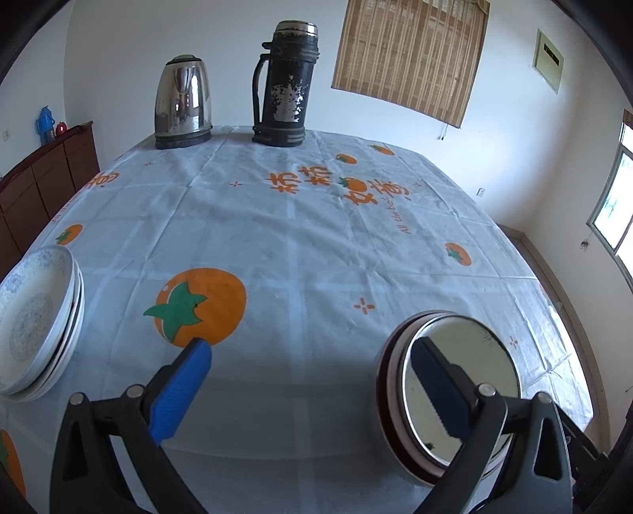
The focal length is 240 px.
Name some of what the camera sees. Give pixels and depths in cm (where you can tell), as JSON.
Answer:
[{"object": "table", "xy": [317, 245], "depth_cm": 28.5}, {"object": "steel kettle", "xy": [183, 107], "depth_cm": 42.8}, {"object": "brown cabinet", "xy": [40, 186]}, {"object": "black thermos", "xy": [286, 87], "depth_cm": 42.6}]

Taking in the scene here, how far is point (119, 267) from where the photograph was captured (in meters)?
0.211

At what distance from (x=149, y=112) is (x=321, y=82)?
4.591ft

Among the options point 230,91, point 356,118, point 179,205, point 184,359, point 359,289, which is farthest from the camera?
point 356,118

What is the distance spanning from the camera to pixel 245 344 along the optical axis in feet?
0.609

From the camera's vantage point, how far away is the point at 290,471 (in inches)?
4.75

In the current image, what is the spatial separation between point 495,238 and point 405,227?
0.848 ft

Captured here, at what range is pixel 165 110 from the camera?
1.369ft

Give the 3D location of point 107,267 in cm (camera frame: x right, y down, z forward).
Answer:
(-23.2, -0.3, 20.7)

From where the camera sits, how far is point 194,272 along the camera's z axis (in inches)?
8.93

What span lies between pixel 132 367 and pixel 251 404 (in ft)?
0.343

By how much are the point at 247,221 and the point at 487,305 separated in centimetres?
34.1

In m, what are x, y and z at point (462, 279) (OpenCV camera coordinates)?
(0.213, 0.013, 0.288)

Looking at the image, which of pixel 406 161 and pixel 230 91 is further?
pixel 230 91

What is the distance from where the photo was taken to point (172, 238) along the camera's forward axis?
256mm

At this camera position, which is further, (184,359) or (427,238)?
(427,238)

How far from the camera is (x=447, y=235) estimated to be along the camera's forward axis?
1.199ft

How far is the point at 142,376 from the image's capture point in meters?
0.145
